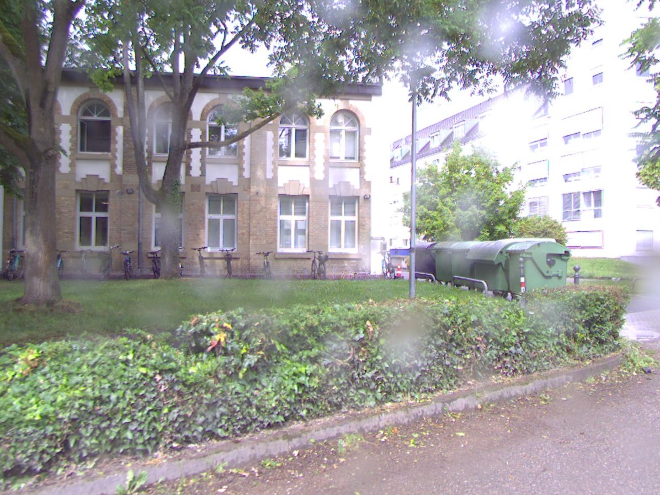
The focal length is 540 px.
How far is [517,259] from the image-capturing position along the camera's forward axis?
37.1 feet

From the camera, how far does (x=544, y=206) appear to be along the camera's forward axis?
48896 mm

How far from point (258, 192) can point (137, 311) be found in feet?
46.1

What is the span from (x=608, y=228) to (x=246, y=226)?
31.9m

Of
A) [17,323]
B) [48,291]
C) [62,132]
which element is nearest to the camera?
[17,323]

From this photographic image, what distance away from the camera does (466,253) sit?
48.5 ft

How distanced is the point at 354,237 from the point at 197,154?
7.23 metres

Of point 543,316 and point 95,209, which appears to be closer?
point 543,316

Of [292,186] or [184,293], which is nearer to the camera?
[184,293]

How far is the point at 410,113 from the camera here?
429 inches

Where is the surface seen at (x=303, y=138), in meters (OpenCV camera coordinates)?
(-1.11, -4.36, 22.49)

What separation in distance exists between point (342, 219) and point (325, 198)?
4.10ft

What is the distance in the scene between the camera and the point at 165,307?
915cm

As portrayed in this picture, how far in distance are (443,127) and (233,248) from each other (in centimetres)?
5294

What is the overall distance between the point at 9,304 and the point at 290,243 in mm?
14847

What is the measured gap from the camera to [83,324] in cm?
698

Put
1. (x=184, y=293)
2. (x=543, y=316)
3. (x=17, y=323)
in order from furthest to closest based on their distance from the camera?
(x=184, y=293), (x=17, y=323), (x=543, y=316)

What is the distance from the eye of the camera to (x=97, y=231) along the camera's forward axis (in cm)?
2494

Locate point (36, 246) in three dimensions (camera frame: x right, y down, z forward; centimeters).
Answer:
(-466, -1, 832)

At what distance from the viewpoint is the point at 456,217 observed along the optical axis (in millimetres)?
38834

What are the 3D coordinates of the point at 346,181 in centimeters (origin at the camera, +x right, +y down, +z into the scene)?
(64, -262, 2245)

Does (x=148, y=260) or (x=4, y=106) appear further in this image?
(x=148, y=260)

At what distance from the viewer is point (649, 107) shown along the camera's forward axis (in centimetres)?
1493
